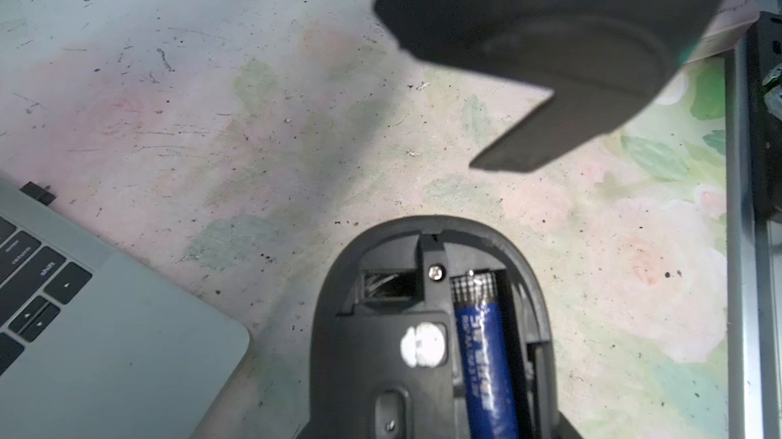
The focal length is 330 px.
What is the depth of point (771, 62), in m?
0.258
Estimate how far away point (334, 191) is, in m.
0.202
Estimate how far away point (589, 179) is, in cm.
21.7
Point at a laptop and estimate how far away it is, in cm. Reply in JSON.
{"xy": [101, 373], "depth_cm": 15.3}
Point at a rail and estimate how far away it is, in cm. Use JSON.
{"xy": [743, 294], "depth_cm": 19.0}
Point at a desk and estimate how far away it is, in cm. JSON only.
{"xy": [230, 89], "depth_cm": 23.1}
